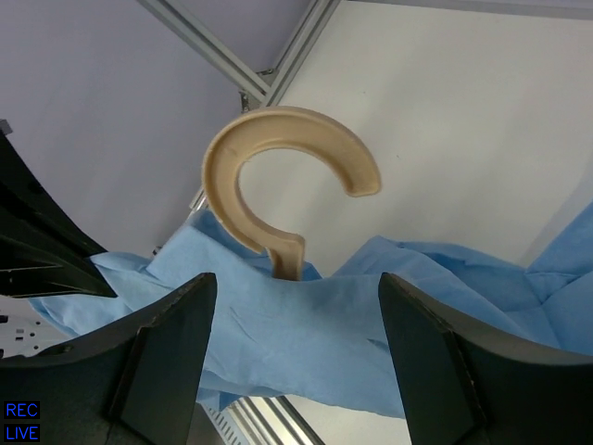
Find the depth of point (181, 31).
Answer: 62.1 centimeters.
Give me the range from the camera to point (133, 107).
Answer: Maybe 70.5 centimeters.
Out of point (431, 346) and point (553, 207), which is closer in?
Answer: Going with point (431, 346).
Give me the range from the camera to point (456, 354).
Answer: 6.9 centimeters or so.
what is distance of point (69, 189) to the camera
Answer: It's 71.3 centimeters away.
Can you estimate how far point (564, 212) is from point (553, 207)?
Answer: Somewhere around 1.4 centimeters.
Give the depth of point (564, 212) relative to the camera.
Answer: Looks like 44.5 centimeters.
